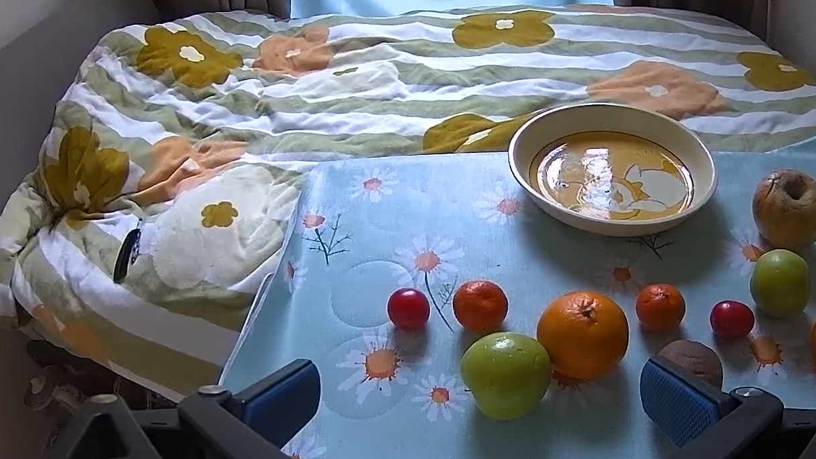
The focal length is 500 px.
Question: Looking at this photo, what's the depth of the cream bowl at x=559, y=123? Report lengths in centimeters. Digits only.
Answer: 50.7

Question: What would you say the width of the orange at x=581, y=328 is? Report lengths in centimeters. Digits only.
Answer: 5.5

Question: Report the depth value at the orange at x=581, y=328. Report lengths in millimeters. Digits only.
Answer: 298

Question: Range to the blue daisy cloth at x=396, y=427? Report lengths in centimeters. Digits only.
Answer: 30.6

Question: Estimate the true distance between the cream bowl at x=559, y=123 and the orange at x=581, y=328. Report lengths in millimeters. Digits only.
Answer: 277

